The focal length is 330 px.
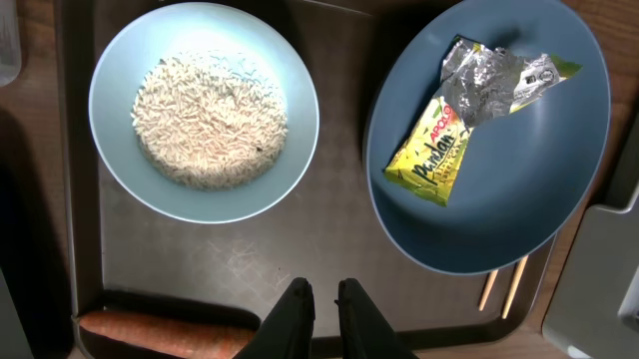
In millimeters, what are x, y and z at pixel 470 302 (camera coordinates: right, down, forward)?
(151, 124, 326)

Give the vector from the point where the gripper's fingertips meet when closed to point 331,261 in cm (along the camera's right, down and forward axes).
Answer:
(1.0, 3.5, 17.9)

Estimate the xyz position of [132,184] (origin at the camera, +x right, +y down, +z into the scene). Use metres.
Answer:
(-0.106, 0.003, 0.180)

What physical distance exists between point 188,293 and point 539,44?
0.327m

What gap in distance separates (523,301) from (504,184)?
0.448 feet

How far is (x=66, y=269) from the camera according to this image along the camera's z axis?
22.3cm

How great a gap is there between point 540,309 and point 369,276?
0.223 metres

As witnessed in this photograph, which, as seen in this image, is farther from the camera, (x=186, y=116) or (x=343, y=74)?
(x=343, y=74)

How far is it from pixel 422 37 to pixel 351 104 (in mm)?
65

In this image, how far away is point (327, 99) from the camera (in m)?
0.238

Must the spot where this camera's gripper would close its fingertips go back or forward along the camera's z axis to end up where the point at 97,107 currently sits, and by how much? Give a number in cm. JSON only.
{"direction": "forward", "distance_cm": 7.0}

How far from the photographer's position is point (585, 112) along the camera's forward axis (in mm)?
250

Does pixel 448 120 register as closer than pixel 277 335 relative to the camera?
No

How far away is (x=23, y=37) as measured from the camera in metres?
0.186

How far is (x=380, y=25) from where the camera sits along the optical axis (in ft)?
0.770

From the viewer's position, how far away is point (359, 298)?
0.252 feet

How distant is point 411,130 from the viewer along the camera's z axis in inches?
10.09

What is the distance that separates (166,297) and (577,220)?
401 millimetres

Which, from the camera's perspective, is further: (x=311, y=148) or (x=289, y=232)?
(x=289, y=232)

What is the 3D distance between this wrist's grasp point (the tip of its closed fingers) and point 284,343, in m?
0.037

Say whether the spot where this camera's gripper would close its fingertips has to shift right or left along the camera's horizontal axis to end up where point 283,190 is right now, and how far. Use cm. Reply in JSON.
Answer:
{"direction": "left", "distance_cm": 2.3}

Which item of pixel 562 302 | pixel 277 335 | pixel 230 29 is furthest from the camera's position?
pixel 562 302

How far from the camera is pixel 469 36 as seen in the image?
24.2cm

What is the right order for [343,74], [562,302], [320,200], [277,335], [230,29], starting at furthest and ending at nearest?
[562,302]
[320,200]
[343,74]
[230,29]
[277,335]

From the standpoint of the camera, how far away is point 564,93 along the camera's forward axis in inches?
9.99

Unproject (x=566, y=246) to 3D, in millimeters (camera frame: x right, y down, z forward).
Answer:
(263, 71, 344)

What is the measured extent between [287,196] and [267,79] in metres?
0.087
